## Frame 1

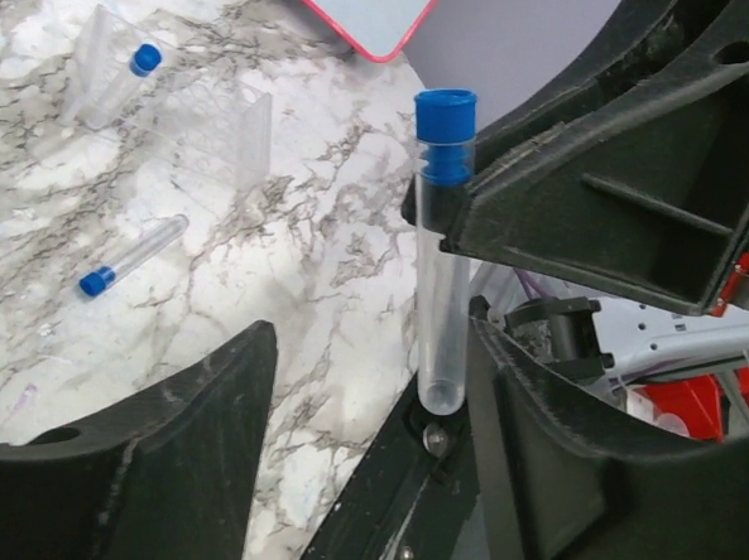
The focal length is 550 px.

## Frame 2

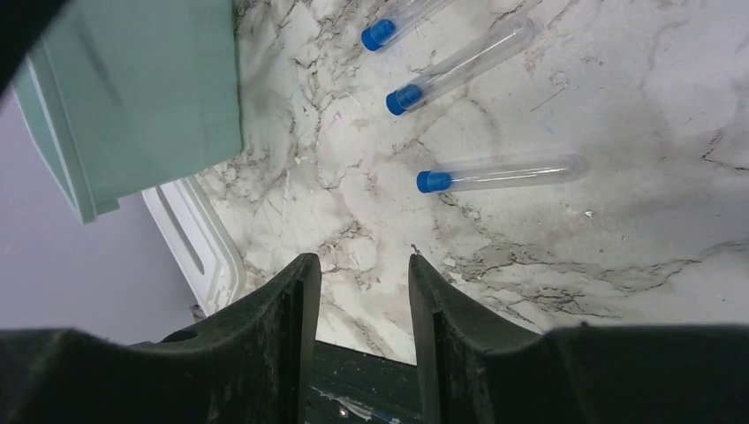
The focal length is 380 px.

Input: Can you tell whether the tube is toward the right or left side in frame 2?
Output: Right.
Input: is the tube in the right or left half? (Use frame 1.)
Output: Left.
